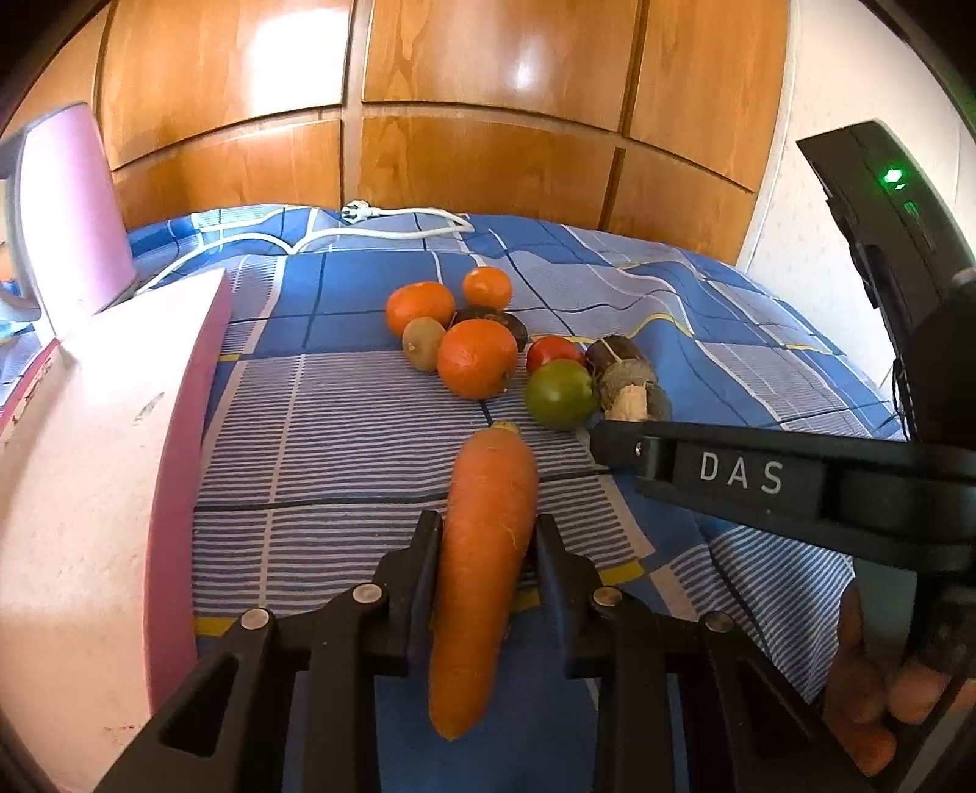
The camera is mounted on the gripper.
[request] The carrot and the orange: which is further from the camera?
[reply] orange
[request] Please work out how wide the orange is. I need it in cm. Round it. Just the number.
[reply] 4
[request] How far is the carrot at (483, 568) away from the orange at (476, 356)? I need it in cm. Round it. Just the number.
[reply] 10
